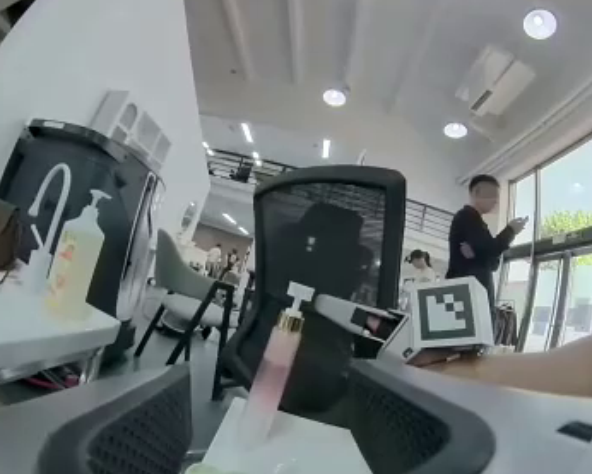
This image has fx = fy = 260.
Operator: How much distance lies between pixel x=214, y=31 and the bottle at pixel x=274, y=375, point to point? Give it in cm. Reply in plain English.
Robot: I get 746 centimetres.
Operator: How much distance lies between pixel x=113, y=118 and pixel x=221, y=115, point to point? Give it in cm. Reply in plain English.
Robot: I get 488 centimetres.
Operator: How much distance lies between pixel x=293, y=320 and pixel x=134, y=213, point to point? Give it in cm. Reply in plain English.
Robot: I get 101 centimetres.
Operator: How much distance lies between pixel x=380, y=416 and pixel x=444, y=310, point to point? Give it in cm. Reply in plain English.
Robot: I get 21 centimetres.
Operator: Does the bottle at pixel x=274, y=375 fall at a range of less than 15 centimetres from the camera?
Robot: No
Operator: in the picture how much farther away pixel x=293, y=320 is than pixel x=444, y=310
Give it in cm. Reply in plain English.
Robot: 12 centimetres more distance.
